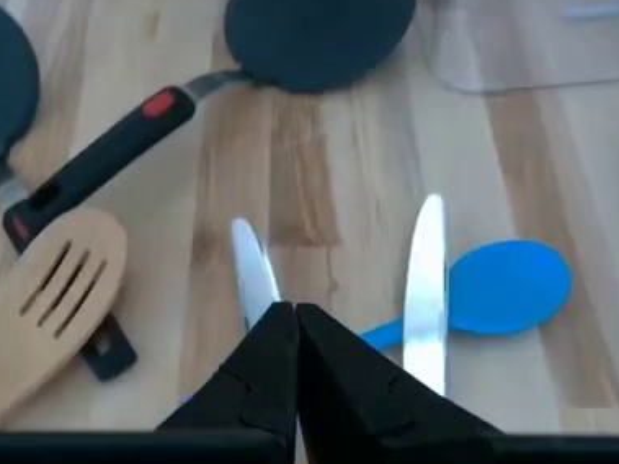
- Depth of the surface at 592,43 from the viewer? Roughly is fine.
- 355mm.
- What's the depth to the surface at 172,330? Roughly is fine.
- Close to 270mm.
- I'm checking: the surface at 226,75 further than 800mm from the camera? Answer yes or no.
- no
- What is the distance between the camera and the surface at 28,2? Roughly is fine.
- Close to 407mm.
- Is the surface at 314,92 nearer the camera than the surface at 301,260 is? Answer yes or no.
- no
